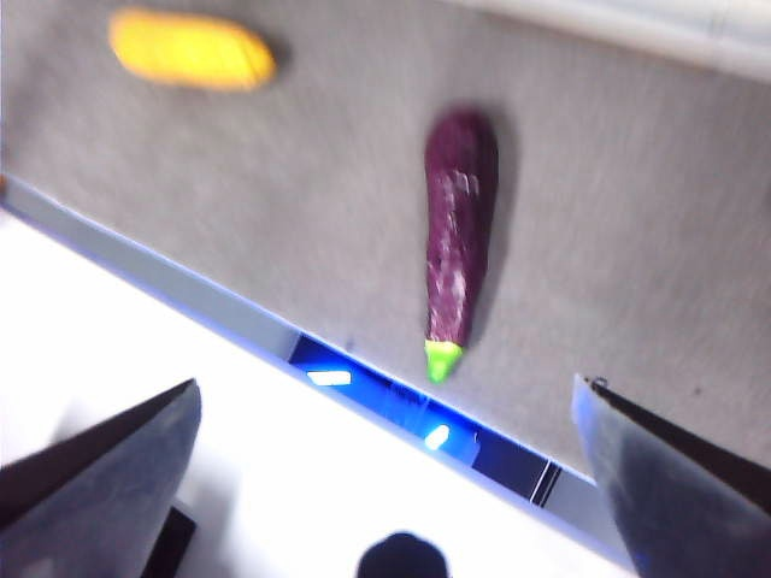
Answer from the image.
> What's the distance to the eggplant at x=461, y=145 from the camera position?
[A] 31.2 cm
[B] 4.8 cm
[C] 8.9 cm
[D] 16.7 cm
[A]
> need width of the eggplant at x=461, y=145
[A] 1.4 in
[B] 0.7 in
[A]
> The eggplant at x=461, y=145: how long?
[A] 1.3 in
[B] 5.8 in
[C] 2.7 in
[B]
